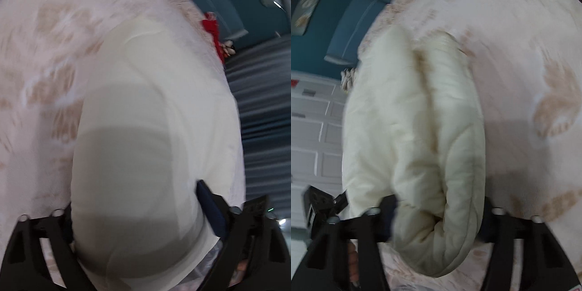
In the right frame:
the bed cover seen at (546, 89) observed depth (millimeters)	77
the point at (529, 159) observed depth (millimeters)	88
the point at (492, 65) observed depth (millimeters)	120
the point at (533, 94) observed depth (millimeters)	86
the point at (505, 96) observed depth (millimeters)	107
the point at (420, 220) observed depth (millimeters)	82
